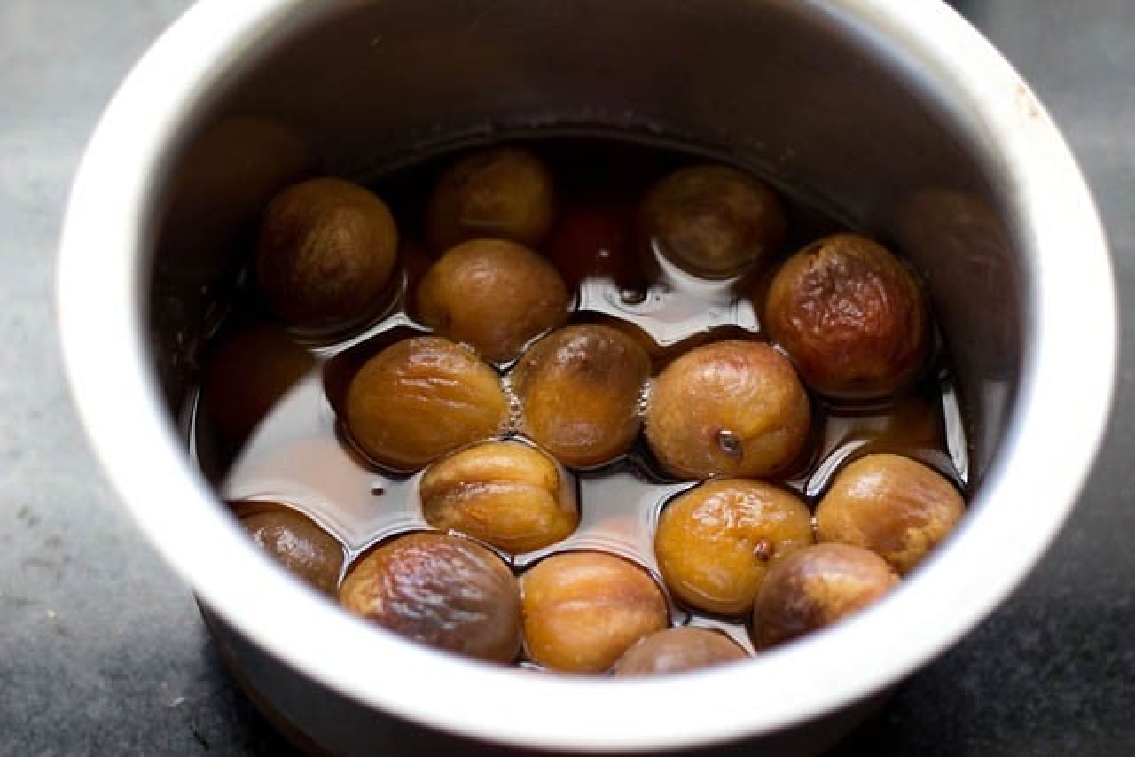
### I'd like the distance from the camera to the brown apricot seen at (438, 594). (in m) Just the number.
0.449

### Give me the range from the camera to the spot at pixel (15, 140). (in m) Just the number.
0.608

### Estimate the distance between the camera and the spot at pixel (222, 387). (in m) Just the number.
0.509

### Taking depth into account, what's the distance between the brown apricot seen at (438, 594) and the spot at pixel (699, 36) (m)? Just the number.
0.155

### How far is the spot at pixel (15, 318) from me, looking through this camera (m)? Just the number.
0.579

### Can you tell how far the spot at pixel (699, 36) is from the camera (m)? Just the number.
0.515

### how far is the spot at pixel (15, 140) from the spot at pixel (15, 318) in real life
(in m) Just the number.
0.060

